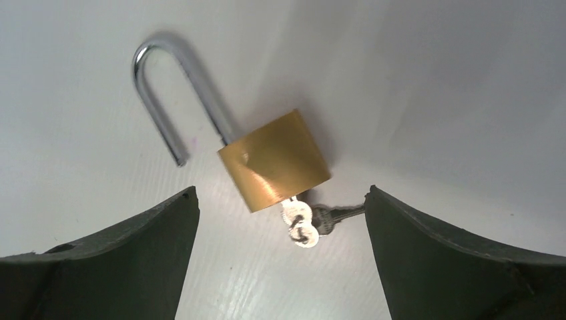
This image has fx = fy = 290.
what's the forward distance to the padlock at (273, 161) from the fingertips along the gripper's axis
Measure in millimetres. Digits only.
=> 20
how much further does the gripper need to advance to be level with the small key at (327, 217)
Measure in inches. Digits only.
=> 0.3
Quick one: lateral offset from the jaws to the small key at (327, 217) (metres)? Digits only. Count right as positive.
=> 0.029
